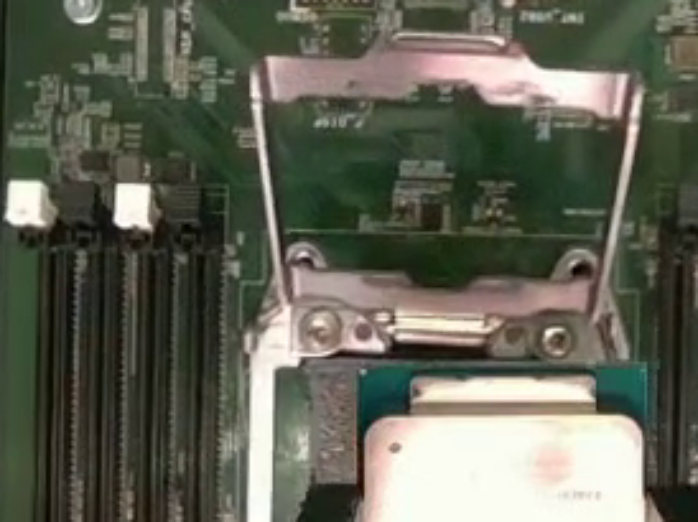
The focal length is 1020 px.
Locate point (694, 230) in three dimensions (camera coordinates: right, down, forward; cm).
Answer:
(6.5, -0.6, 18.5)

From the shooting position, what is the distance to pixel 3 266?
0.702 ft

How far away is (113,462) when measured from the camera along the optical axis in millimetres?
214

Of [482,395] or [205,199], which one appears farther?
[205,199]

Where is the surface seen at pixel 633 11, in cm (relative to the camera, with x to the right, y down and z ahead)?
(5.7, -5.0, 19.5)

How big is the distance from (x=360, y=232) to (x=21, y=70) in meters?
0.077

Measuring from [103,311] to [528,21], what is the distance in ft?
0.339

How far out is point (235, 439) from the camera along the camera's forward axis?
21.2 cm

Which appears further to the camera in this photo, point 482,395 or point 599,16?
point 599,16

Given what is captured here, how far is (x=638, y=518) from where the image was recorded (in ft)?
0.511

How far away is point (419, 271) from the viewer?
20.5 centimetres

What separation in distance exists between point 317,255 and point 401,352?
0.025 metres

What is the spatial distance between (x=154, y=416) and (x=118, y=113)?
62 mm

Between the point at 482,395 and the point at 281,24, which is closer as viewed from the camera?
the point at 482,395

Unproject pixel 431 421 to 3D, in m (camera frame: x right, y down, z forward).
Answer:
(0.013, 0.024, 0.158)

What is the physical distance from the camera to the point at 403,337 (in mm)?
199

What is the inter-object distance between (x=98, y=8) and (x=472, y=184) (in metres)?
0.084

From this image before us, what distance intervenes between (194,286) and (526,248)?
0.067 metres

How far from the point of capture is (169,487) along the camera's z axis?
0.215m

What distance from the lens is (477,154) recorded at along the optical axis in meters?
0.201

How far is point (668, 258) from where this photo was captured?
197 mm
